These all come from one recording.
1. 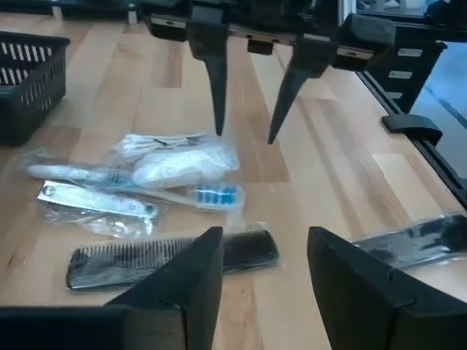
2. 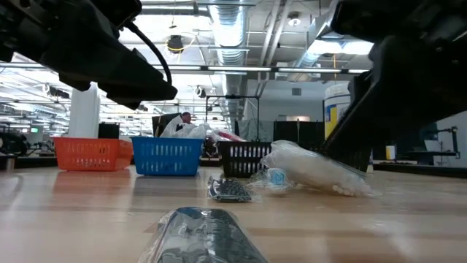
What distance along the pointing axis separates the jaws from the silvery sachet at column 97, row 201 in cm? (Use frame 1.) 11.1
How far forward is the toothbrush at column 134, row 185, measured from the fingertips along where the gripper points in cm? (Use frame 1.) 11.3
